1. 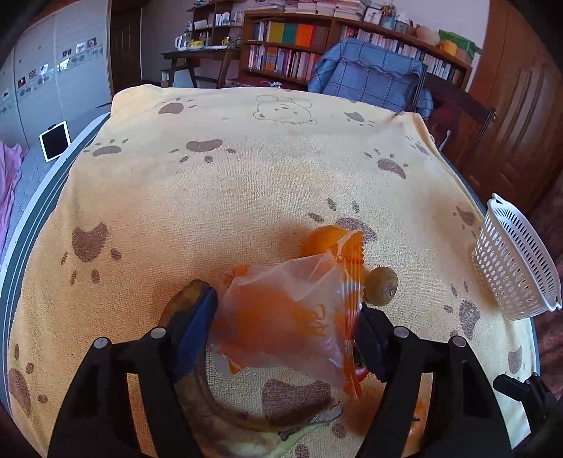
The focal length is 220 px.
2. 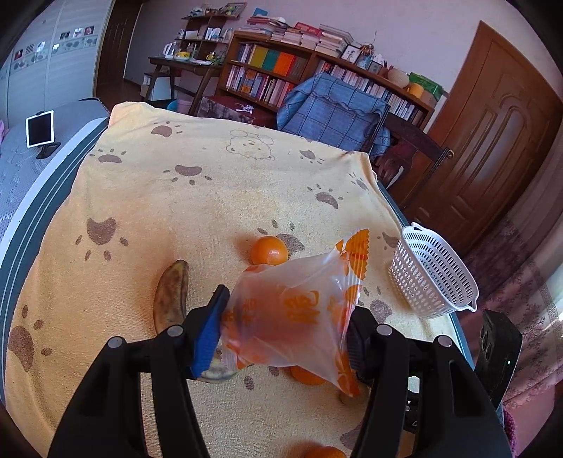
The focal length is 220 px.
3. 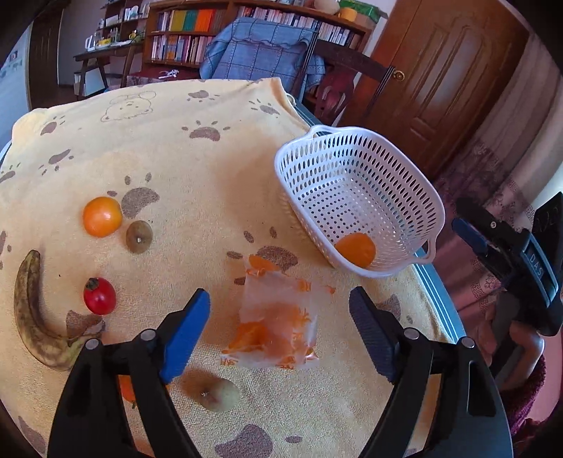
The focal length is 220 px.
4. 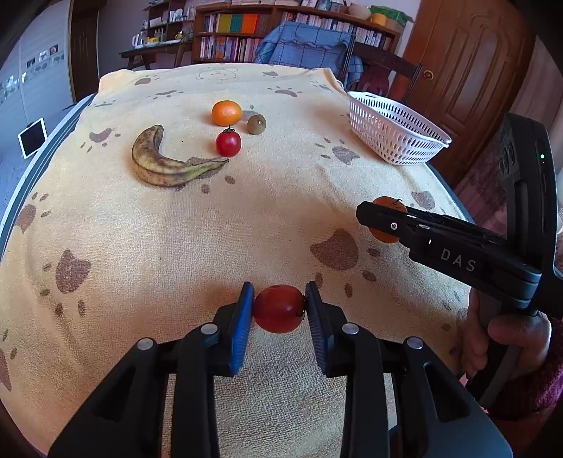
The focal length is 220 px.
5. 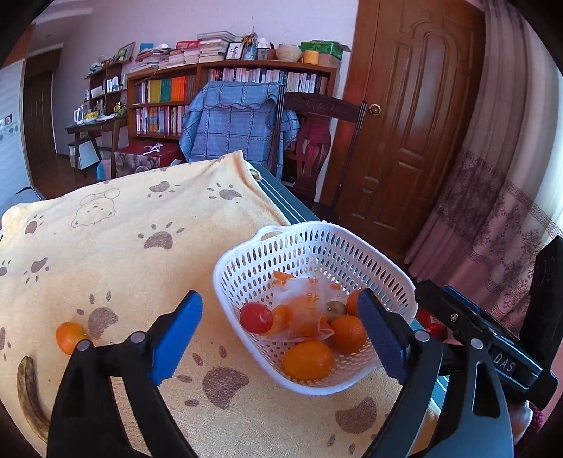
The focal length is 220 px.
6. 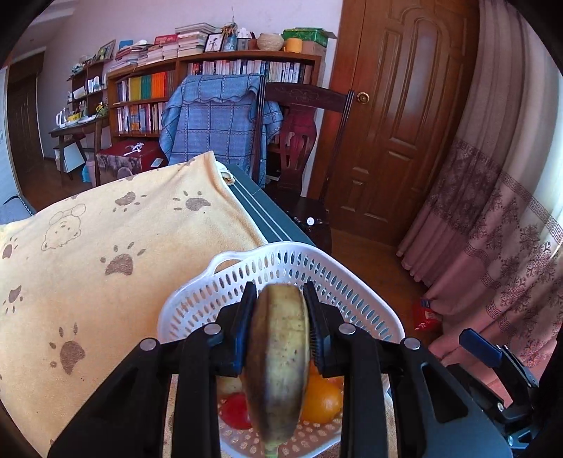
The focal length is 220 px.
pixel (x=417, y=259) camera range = 117 cm
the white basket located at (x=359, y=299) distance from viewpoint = 18 cm
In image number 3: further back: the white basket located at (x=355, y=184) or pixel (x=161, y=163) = the white basket located at (x=355, y=184)
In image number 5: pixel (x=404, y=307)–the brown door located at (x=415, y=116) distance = 131 cm
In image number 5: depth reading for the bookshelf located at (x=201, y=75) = 102 cm
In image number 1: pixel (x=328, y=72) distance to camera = 90 cm
